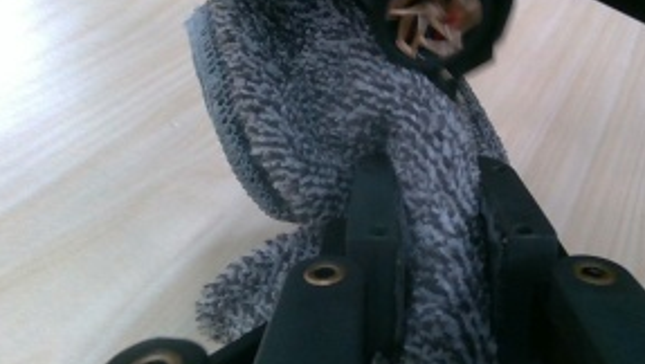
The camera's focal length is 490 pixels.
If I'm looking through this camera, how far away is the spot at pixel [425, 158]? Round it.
The range from the camera to the spot at pixel [425, 158] is 4 inches.
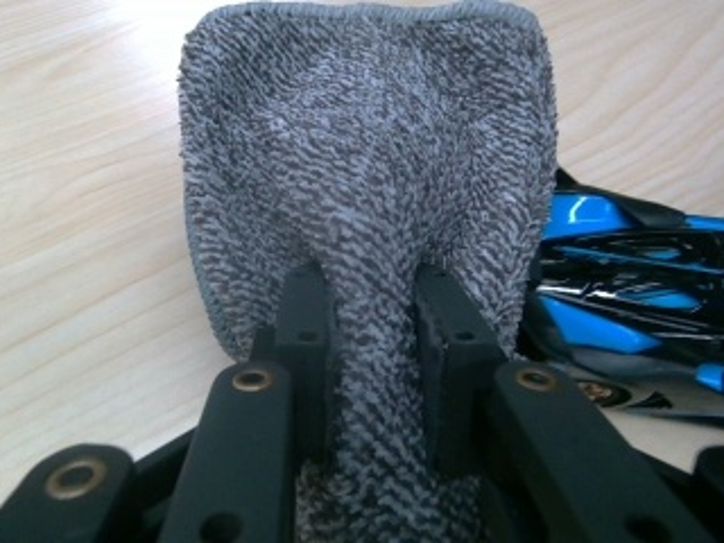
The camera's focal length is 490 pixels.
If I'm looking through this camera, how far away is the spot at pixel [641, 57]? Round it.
The range from the camera to the spot at pixel [641, 57] is 10 inches.
